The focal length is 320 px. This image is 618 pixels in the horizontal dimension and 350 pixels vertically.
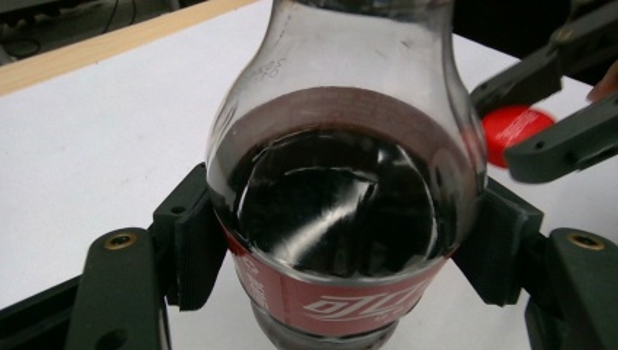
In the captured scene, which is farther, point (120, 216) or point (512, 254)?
point (120, 216)

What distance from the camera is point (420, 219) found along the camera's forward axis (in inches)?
2.68

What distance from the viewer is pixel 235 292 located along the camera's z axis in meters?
0.205

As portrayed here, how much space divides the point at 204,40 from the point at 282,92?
38.6 cm

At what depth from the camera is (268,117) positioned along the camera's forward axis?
70 millimetres

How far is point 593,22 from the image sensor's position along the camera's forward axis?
5.14 inches

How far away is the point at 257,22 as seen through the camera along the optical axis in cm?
43.6

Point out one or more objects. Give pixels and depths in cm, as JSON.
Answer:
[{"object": "bottle", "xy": [338, 197], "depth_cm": 6.7}]

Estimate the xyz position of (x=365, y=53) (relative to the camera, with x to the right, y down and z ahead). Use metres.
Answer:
(0.011, -0.023, 0.061)

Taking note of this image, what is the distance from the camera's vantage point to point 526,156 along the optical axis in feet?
0.385

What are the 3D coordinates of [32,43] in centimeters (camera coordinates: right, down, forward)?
(-128.3, -61.4, 145.9)

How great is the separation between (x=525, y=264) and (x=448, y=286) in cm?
15.9

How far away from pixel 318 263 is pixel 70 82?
382 mm

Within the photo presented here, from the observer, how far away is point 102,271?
0.062 metres

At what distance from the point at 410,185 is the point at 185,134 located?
0.871 ft

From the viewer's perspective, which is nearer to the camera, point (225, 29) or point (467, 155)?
point (467, 155)

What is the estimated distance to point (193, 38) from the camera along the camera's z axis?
39.8 centimetres

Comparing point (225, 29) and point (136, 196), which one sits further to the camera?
point (225, 29)
